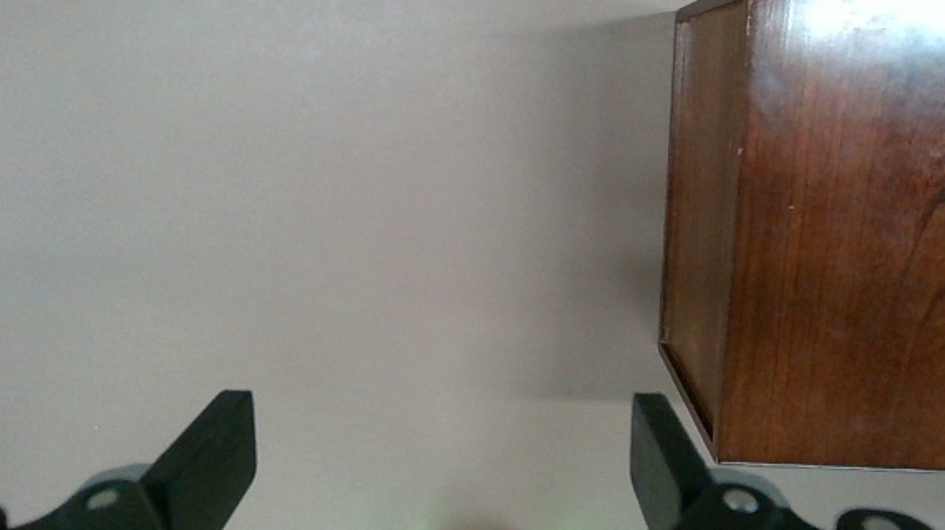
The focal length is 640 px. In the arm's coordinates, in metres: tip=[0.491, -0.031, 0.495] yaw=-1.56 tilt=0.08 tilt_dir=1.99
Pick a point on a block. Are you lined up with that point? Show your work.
Block: pixel (833, 333)
Spot straight below the gripper: (507, 187)
Error right in the picture ~ 0.232 m
Error up in the picture ~ -0.080 m
Picture right, in the arm's axes = (cos(yaw), sin(yaw)) = (cos(-1.56), sin(-1.56)) = (0.011, -1.000)
Picture up, in the arm's axes = (-sin(yaw), cos(yaw)) = (1.000, 0.011)
Move = error right * picture right + error up * picture up = 0.232 * (0.011, -1.000) + (-0.080) * (1.000, 0.011) = (-0.077, -0.233) m
Goal = tip + move = (0.491, -0.031) + (-0.077, -0.233) = (0.414, -0.264) m
Distance to move = sqrt((-0.077)**2 + (-0.233)**2) = 0.245 m
Lined up (within 0.02 m)? 0.245 >= 0.02, so no
